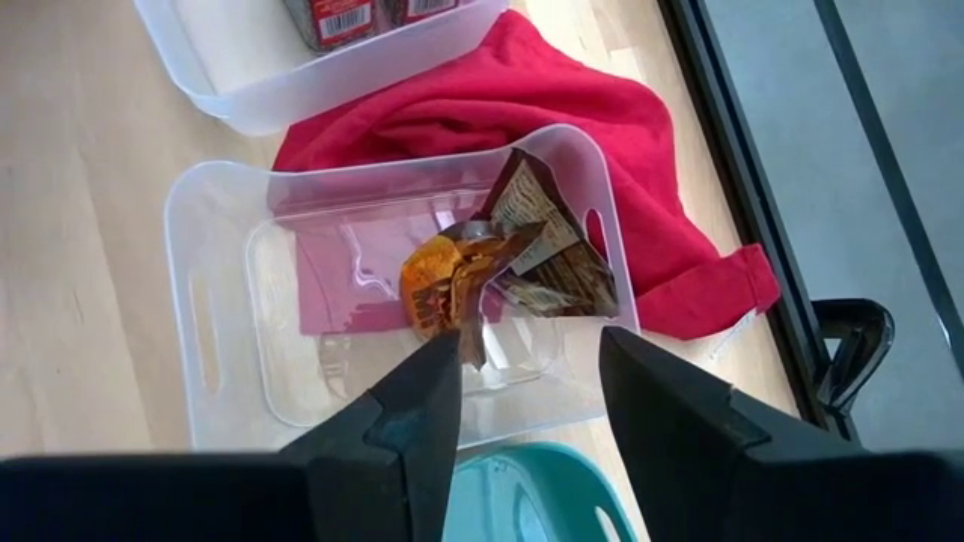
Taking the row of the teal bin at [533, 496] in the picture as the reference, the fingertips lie above it.
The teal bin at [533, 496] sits 21.2 centimeters from the gripper's fingertips.
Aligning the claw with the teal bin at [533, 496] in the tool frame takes 2.1 centimeters right and 16.9 centimeters down.
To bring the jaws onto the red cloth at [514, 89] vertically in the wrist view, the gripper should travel 5.4 centimeters up.
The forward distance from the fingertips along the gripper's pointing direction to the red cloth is 18.9 centimeters.
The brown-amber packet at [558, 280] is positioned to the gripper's right.
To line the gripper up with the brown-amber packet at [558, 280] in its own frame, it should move 2.6 centimeters right and 2.8 centimeters down.
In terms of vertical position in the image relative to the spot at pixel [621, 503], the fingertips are further up.
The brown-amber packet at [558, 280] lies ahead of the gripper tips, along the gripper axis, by 11.4 centimeters.
